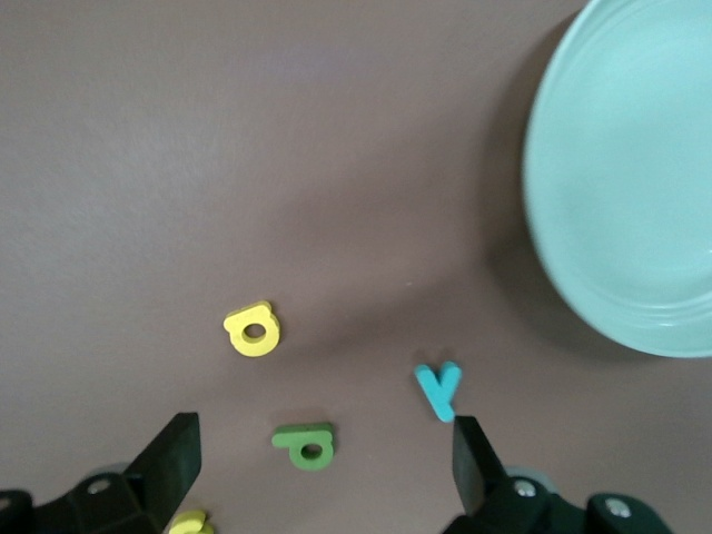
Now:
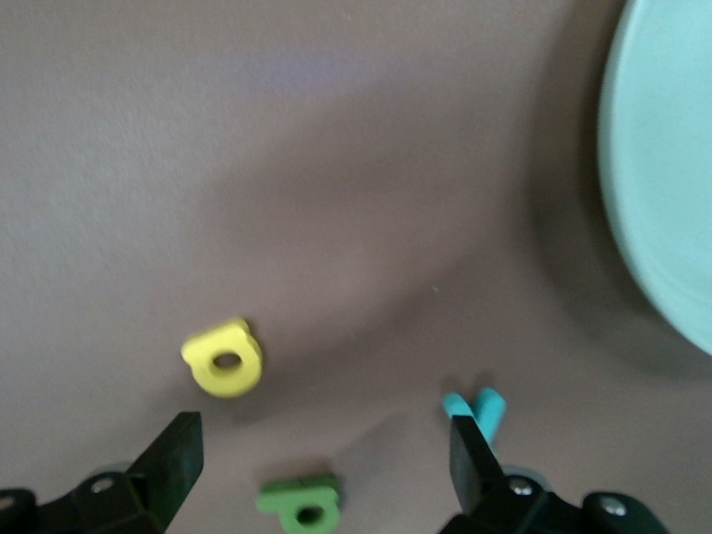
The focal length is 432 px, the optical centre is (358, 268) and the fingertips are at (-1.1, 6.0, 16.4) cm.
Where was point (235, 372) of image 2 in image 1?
[260, 339]
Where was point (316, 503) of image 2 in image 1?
[317, 443]
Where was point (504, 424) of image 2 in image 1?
[460, 388]
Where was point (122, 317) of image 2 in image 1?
[181, 296]
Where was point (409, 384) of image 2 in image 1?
[389, 355]
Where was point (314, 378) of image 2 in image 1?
[318, 347]
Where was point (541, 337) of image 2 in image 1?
[489, 323]
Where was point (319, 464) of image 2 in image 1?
[320, 413]
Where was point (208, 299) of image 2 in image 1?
[244, 286]
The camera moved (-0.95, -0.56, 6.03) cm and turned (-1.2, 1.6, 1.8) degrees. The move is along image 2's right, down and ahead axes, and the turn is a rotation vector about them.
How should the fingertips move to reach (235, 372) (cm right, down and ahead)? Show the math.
In image 1: (260, 339)
Lens distortion: small
Corrected for the turn = (260, 339) rotated by (1.2, -1.6, -1.8) degrees = (250, 333)
Shift in y = 333 − 372 = -39 px
Pixels from centre = 333 − 268 = 65 px
Depth = (focal length × move down − pixels from centre × move ahead) ÷ shift = (432 × (-0.56) − 65 × 6.03) ÷ (-39) = (-241.92 − 391.95) ÷ (-39) = -633.87 ÷ (-39) = 16.3 cm
Right of the camera = (x − centre x) × depth ÷ focal length = (235 − 358) × 16.3 ÷ 432 = -4.6 cm
Down from the camera = (y − centre y) × depth ÷ focal length = (372 − 268) × 16.3 ÷ 432 = 3.9 cm
From the fingertips = (right, down, depth) − fingertips = (-4.6, 3.9, 16.3) − (-1.1, 6.0, 16.4) = (-3.5, -2.1, -0.1) cm
Between the fingers? no
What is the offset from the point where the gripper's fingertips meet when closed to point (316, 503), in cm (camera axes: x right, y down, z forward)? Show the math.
In image 1: (317, 443)
Lens distortion: small
Corrected for the turn = (317, 443) rotated by (1.2, -1.6, -1.8) degrees = (311, 434)
Shift in y = 434 − 503 = -69 px
Pixels from centre = 434 − 268 = 166 px
Depth = (focal length × move down − pixels from centre × move ahead) ÷ shift = (432 × (-0.56) − 166 × 6.03) ÷ (-69) = (-241.92 − 1000.98) ÷ (-69) = -1242.9 ÷ (-69) = 18.0 cm
Right of the camera = (x − centre x) × depth ÷ focal length = (316 − 358) × 18.0 ÷ 432 = -1.8 cm
Down from the camera = (y − centre y) × depth ÷ focal length = (503 − 268) × 18.0 ÷ 432 = 9.8 cm
From the fingertips = (right, down, depth) − fingertips = (-1.8, 9.8, 18.0) − (-1.1, 6.0, 16.4) = (-0.7, 3.8, 1.6) cm
Between the fingers? no
